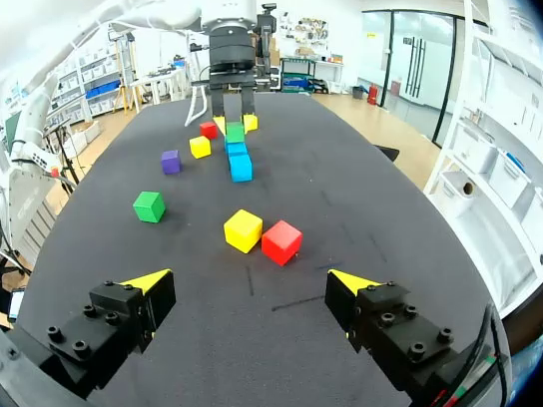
Prompt: Find the depth of pixel (416,74). No need to be exact.
Response: 9 ft

Prompt: How far away does pixel (132,104) sit from the point where this was shot? No need to be exact.
Response: 10 ft

Prompt: Please tell me the depth of pixel (272,54) as seen from the camera. No need to be exact.
Response: 11 ft

Prompt: Pick the farther one: pixel (313,79) or pixel (299,337).
Response: pixel (313,79)

Prompt: whats closer to the camera pixel (135,140) or pixel (404,258)
Response: pixel (404,258)

Prompt: Judging from the image, how far is pixel (132,104) from pixel (299,337)? No need to be exact.
Response: 15 ft

